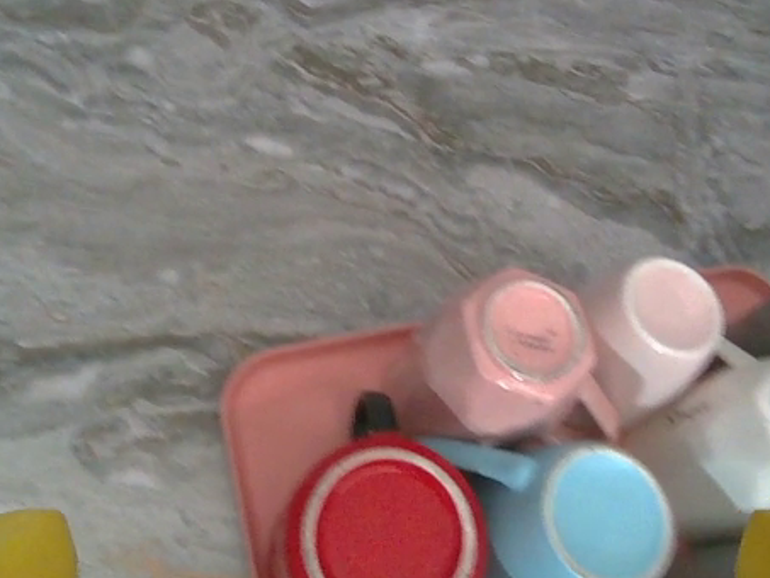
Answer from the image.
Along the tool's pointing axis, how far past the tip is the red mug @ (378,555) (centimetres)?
about 12.2 cm
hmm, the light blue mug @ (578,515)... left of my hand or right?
right
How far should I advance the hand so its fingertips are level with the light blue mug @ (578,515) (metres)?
about 0.132 m
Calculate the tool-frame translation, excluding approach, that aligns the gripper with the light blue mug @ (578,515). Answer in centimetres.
7.0 cm to the right / 12.0 cm down
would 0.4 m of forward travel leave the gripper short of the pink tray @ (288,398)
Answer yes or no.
no
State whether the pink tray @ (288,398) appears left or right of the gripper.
left
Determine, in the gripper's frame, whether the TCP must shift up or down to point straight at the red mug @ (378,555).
down
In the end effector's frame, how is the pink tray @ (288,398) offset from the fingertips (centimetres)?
6.3 cm to the left / 13.5 cm down / 23.6 cm forward
